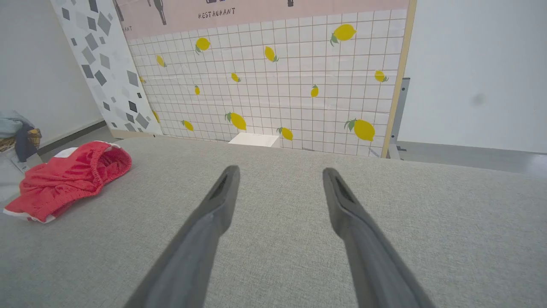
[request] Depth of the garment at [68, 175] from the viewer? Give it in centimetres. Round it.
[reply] 35 cm.
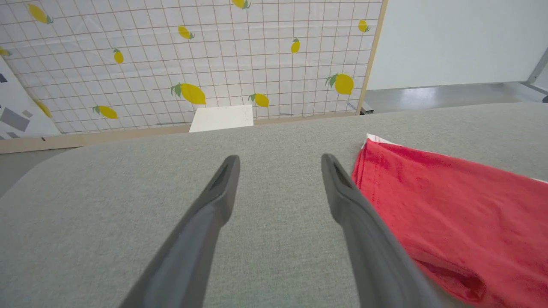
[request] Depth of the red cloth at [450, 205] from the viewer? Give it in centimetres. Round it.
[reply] 19 cm.
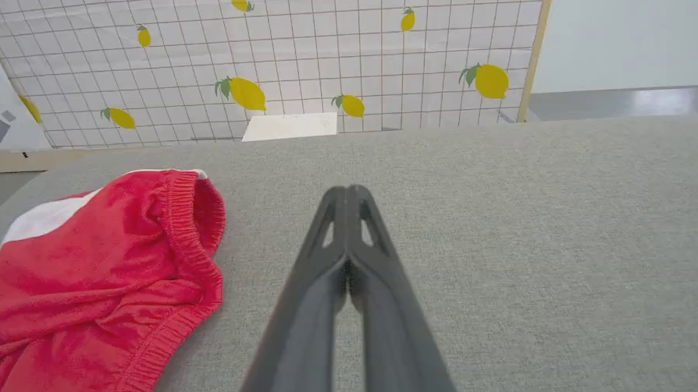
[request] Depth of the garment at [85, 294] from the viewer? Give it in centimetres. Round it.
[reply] 21 cm.
